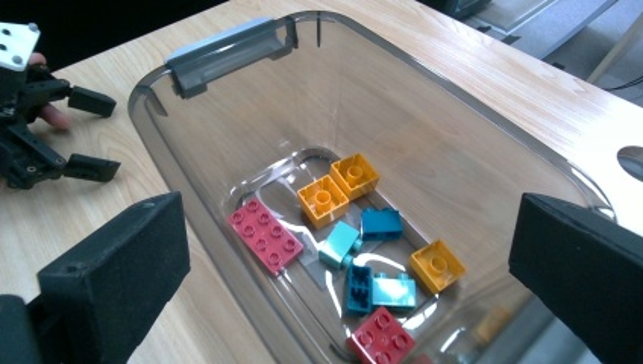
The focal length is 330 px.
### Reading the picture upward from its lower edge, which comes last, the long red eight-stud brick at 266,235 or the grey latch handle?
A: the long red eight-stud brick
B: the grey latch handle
B: the grey latch handle

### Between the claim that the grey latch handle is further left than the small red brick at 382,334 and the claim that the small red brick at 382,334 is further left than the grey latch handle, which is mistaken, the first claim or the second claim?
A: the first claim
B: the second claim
B: the second claim

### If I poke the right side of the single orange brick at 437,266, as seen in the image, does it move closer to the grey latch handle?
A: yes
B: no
A: yes

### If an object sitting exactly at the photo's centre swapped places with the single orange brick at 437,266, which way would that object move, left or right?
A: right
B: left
A: right

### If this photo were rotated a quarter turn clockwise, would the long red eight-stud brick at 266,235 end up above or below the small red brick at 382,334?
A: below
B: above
B: above

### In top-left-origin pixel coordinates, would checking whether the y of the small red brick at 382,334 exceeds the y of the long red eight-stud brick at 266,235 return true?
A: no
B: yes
B: yes

